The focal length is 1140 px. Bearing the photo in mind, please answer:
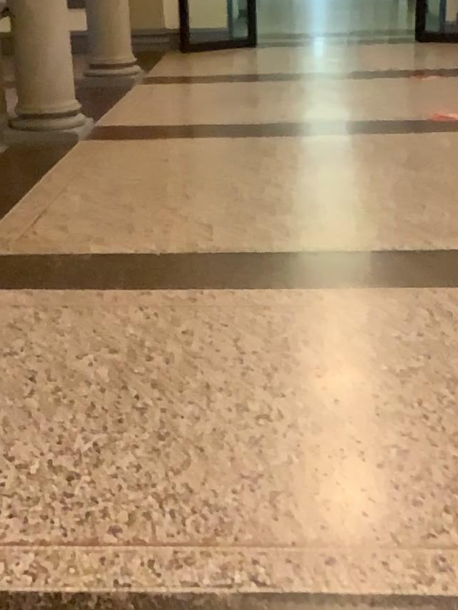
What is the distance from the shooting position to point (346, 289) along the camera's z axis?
4513 millimetres

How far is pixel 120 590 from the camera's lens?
2.58m

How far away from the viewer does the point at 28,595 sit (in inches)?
101

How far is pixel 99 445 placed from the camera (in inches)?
128

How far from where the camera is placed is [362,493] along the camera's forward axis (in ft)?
9.71

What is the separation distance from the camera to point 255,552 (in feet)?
8.86
